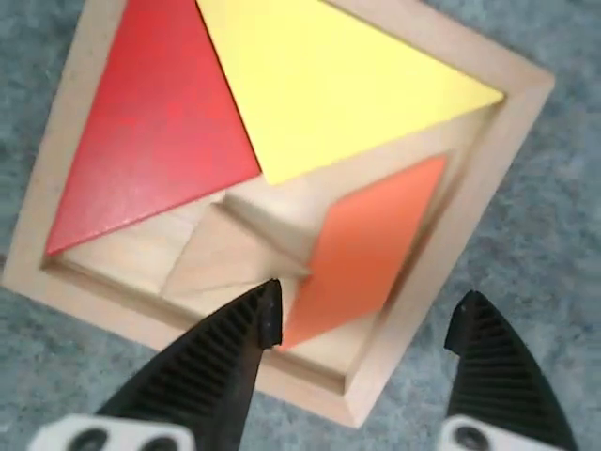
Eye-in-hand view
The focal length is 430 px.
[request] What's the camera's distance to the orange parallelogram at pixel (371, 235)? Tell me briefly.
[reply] Looks like 0.133 meters.
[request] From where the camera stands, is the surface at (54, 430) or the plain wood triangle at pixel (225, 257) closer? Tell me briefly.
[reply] Going with the surface at (54, 430).
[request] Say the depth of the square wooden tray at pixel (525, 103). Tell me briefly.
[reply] About 0.120 meters.
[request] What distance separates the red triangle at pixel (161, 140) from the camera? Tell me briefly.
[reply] It's 0.124 meters away.
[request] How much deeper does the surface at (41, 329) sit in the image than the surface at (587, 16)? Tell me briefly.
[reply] Close to 0.023 meters.
